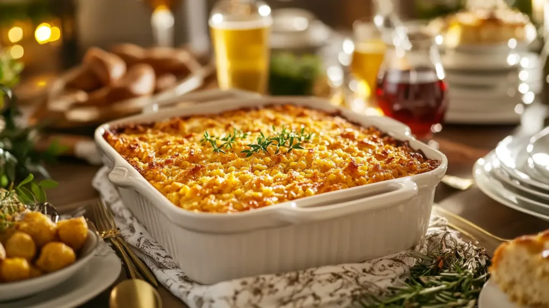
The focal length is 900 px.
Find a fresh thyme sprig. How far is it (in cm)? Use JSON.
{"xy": [261, 140], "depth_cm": 93.0}
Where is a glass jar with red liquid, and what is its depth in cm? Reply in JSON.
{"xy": [414, 85], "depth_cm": 112.1}
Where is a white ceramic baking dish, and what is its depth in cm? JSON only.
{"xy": [287, 220], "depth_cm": 77.4}
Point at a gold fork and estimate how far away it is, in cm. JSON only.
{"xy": [121, 243], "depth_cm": 90.3}
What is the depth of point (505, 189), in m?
0.94
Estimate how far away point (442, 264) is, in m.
0.83
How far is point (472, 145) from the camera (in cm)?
119.0
